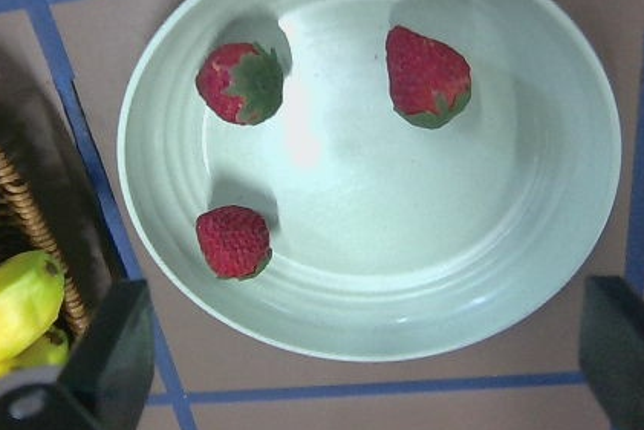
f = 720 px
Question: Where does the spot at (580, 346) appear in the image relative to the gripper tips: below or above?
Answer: below

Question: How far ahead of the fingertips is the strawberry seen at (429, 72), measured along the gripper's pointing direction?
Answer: 102 mm

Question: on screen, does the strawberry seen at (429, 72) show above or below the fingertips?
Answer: above

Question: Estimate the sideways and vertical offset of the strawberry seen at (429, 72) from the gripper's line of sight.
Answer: 27 mm right, then 34 mm up

